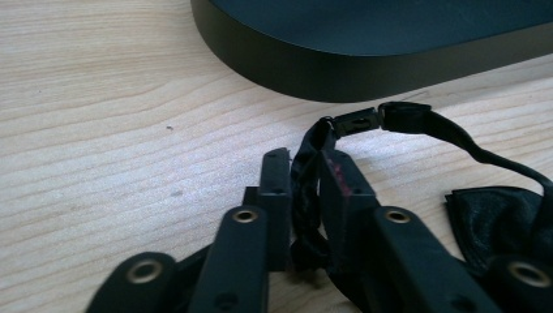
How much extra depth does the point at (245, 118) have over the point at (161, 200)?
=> ~2.0cm
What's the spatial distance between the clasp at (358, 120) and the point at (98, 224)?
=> ~10.0cm
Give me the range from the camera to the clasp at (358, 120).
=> ~9.8cm
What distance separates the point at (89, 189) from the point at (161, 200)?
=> ~2.8cm
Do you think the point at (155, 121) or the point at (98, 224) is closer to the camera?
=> the point at (98, 224)
